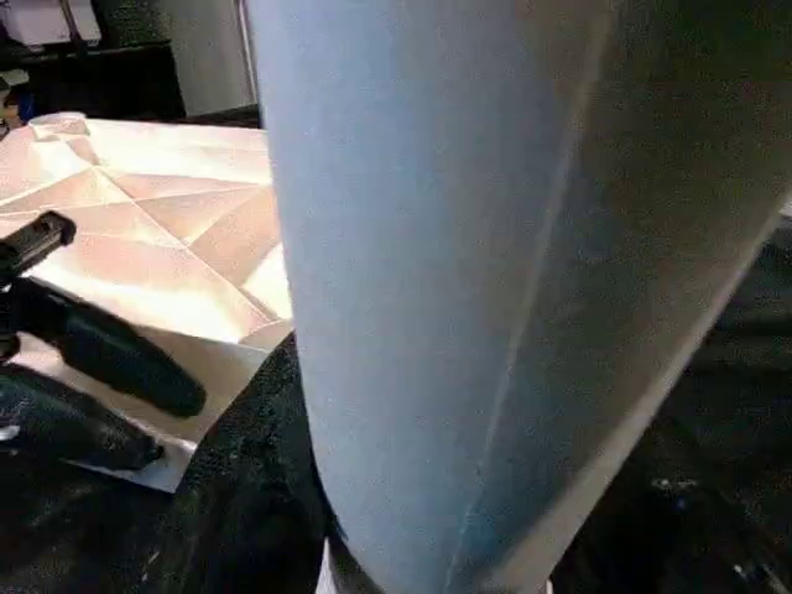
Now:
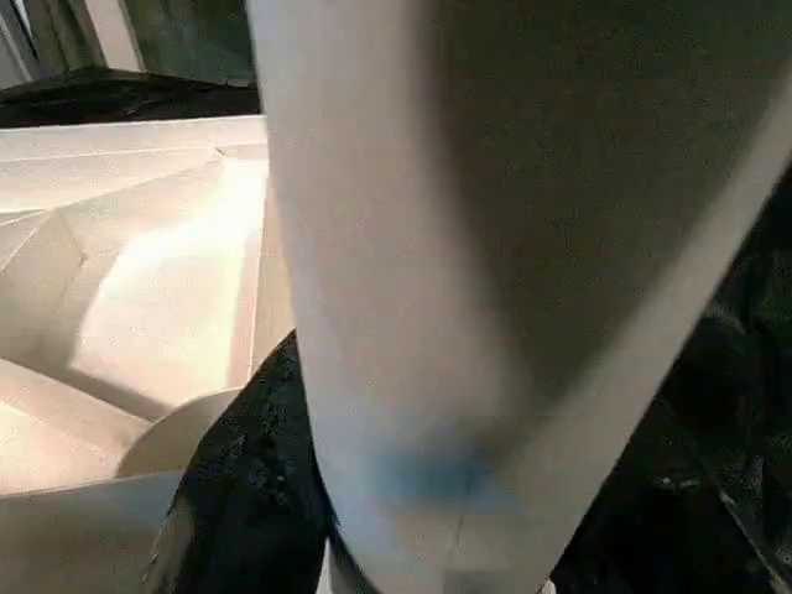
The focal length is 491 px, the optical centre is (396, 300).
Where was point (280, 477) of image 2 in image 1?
on the gripper
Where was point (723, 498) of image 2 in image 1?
on the gripper
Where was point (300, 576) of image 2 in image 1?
on the gripper
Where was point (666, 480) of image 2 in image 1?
on the gripper
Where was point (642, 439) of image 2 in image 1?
on the gripper
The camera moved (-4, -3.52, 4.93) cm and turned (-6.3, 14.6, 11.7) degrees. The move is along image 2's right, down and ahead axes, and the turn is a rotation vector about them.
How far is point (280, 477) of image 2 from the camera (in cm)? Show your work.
In image 1: it moves with the camera, so can't triangulate
Depth ~ 7.0 cm
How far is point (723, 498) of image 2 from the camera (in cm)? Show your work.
In image 1: it moves with the camera, so can't triangulate
Depth ~ 6.3 cm
